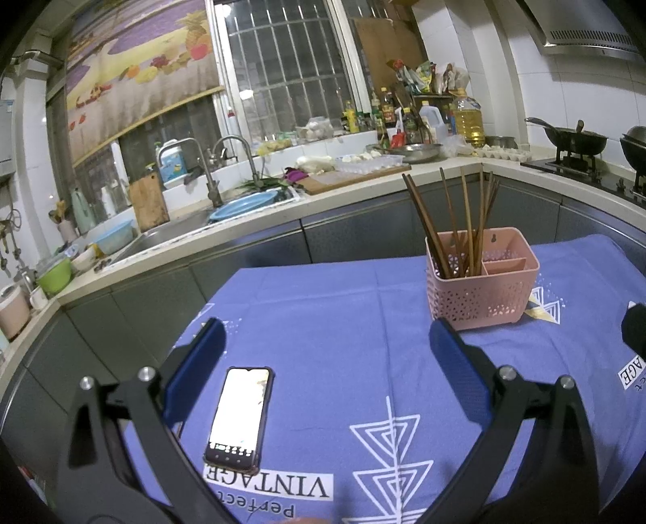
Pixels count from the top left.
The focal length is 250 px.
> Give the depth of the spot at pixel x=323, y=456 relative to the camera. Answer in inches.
Roughly 8.3 inches.
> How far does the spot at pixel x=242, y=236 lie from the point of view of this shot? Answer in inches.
Roughly 27.1 inches.
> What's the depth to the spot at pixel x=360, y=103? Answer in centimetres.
Roughly 117.1 centimetres.
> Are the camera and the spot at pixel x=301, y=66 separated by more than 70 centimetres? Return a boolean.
True
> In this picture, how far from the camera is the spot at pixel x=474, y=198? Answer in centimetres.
Roughly 85.5 centimetres.
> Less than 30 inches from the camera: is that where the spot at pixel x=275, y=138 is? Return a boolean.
False
